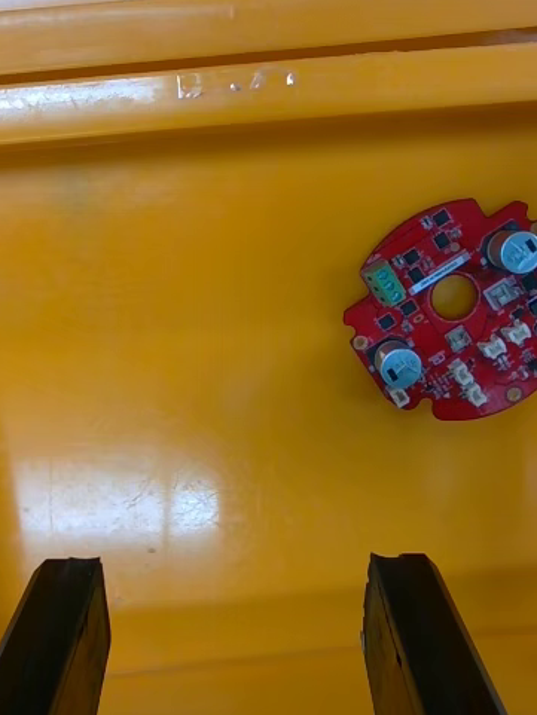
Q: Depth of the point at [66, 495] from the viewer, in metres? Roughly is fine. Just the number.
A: 0.27
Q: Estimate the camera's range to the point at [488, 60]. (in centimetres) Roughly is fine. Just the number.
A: 15
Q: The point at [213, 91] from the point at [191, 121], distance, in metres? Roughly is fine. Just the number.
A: 0.01
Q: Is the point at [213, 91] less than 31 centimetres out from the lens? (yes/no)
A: Yes
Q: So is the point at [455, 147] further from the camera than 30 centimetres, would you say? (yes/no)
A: No
